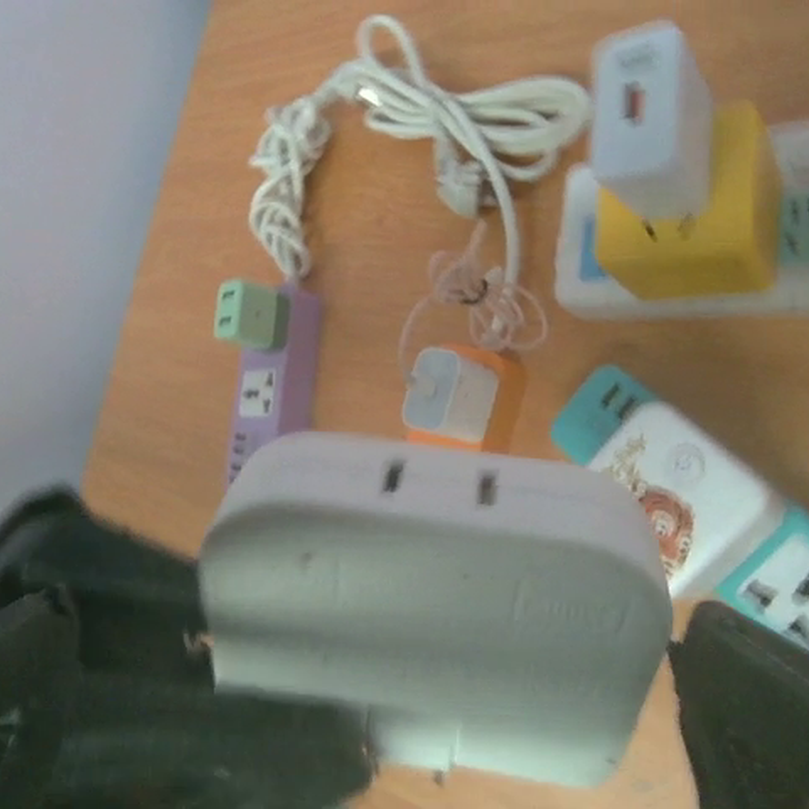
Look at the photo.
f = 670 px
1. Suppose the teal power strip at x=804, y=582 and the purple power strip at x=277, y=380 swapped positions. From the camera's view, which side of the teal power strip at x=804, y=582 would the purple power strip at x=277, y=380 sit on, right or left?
right
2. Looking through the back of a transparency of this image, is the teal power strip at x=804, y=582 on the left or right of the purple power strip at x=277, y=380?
left
